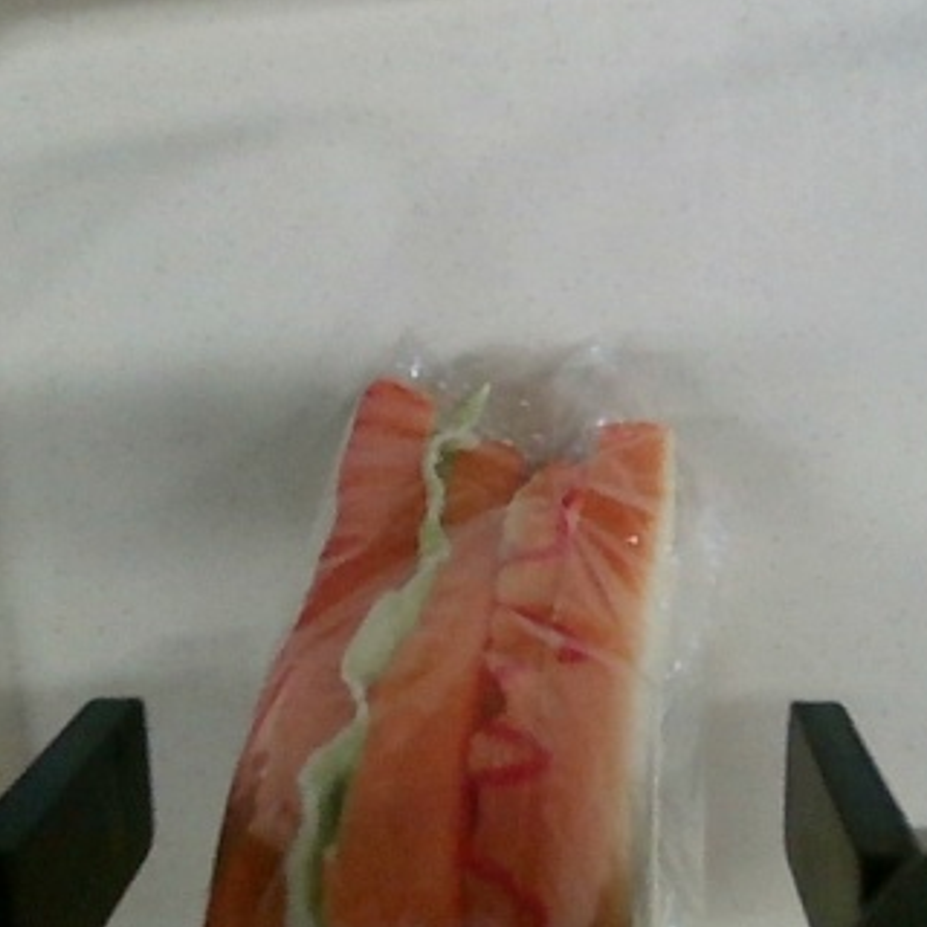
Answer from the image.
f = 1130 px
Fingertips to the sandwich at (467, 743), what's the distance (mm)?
34

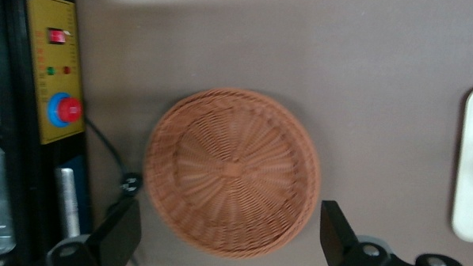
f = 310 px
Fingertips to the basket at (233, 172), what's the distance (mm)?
386

